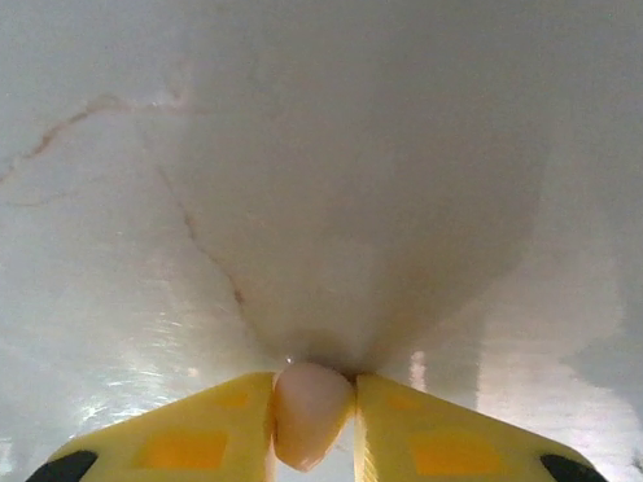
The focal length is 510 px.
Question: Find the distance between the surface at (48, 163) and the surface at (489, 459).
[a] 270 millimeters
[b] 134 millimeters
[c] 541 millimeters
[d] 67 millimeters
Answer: d

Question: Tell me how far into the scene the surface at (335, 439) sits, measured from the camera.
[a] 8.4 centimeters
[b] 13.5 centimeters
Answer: a

